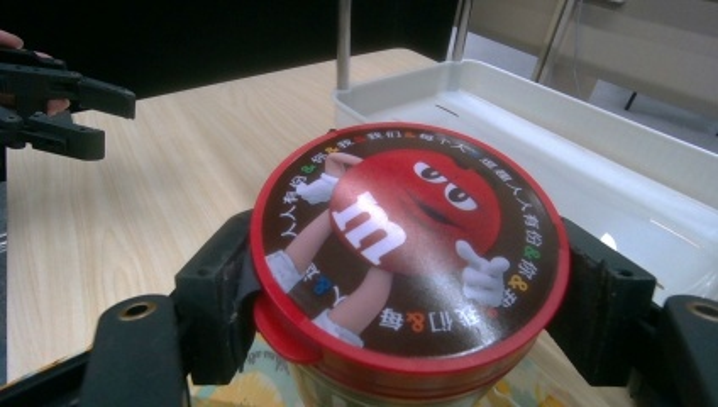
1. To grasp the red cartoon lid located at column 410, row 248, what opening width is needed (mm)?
65 millimeters
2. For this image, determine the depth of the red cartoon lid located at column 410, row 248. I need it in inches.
3.0 inches
